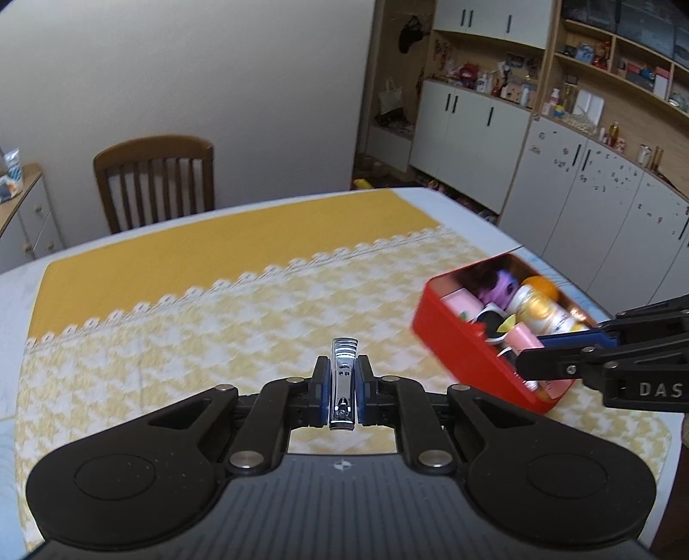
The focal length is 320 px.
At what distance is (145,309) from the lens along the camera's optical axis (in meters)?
0.333

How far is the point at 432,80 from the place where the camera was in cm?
214.2

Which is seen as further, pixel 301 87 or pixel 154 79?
pixel 301 87

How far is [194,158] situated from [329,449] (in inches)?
36.22

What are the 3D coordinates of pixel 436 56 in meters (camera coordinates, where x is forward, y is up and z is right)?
(2.098, 1.922, 0.790)

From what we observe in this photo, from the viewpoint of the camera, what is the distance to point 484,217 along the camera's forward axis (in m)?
2.242

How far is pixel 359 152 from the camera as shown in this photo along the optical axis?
309.6 cm

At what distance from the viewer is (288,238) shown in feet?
1.558

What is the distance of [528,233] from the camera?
1922 millimetres

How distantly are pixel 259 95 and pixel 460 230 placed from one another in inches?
35.52

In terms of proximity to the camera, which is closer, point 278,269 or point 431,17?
point 278,269

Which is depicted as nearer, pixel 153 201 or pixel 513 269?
pixel 513 269

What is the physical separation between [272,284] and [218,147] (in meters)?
0.906

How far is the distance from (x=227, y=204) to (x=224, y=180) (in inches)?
4.25

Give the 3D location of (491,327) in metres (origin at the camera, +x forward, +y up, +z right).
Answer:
(0.340, -0.047, 0.172)

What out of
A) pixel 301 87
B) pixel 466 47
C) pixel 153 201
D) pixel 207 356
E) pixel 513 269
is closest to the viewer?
pixel 207 356

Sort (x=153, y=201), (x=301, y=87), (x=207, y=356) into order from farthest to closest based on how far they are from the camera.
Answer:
(x=301, y=87) → (x=153, y=201) → (x=207, y=356)

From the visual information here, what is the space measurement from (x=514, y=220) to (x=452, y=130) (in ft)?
2.760

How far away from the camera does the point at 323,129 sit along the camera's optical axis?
1.241m

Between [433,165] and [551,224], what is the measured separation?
1115 mm

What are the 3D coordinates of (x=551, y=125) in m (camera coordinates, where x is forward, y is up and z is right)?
(1.519, 1.013, 1.317)

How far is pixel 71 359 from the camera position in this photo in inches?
10.15

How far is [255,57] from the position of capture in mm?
900
